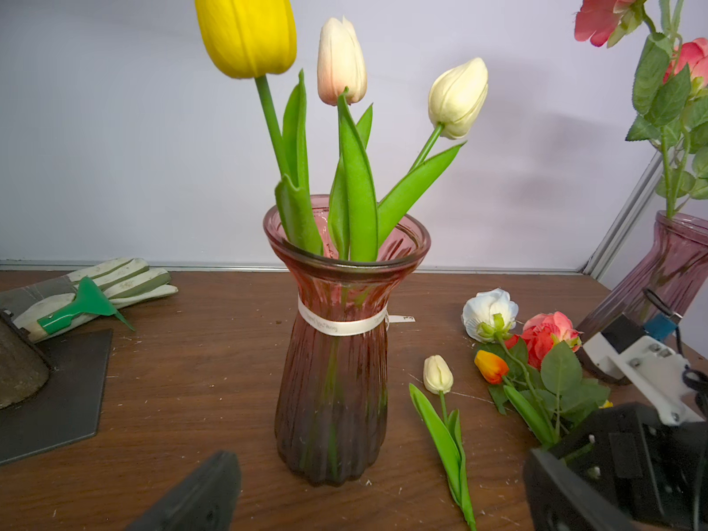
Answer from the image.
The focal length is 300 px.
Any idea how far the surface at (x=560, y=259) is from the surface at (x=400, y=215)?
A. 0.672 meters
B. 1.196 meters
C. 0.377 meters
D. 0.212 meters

A

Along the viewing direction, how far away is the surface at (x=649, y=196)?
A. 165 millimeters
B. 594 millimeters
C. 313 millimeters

B

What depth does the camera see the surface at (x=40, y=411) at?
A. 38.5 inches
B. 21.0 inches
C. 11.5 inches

C

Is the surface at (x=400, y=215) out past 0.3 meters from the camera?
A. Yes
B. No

B

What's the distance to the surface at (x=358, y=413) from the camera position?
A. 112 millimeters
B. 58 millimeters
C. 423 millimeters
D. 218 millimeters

D

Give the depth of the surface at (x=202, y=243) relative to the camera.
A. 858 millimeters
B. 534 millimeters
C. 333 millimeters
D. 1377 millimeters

B

